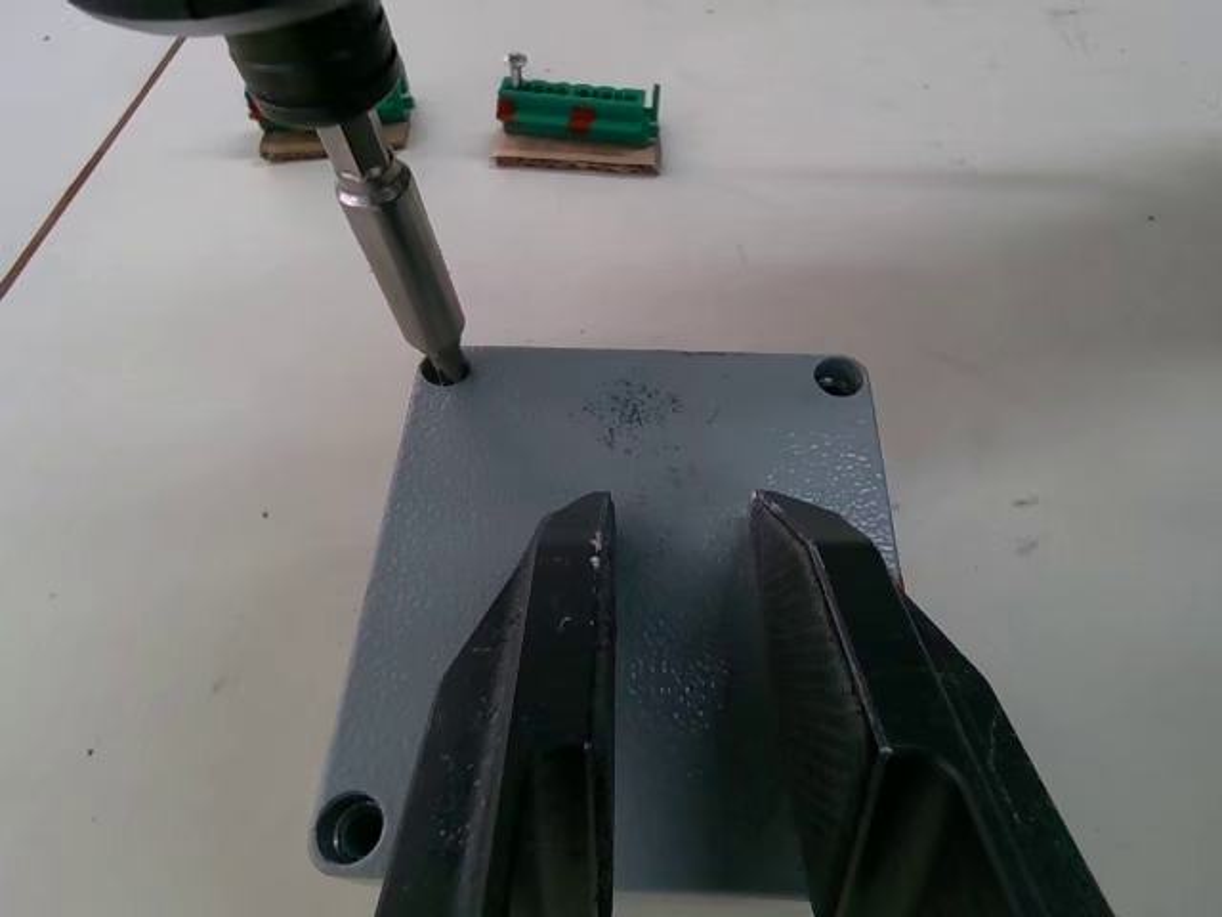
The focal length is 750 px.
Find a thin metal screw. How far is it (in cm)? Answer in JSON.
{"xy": [516, 58], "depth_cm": 21.0}
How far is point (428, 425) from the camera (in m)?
0.113
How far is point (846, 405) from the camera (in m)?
0.113
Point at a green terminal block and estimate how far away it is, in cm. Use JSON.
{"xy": [537, 106], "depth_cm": 21.5}
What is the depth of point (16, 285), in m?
0.199
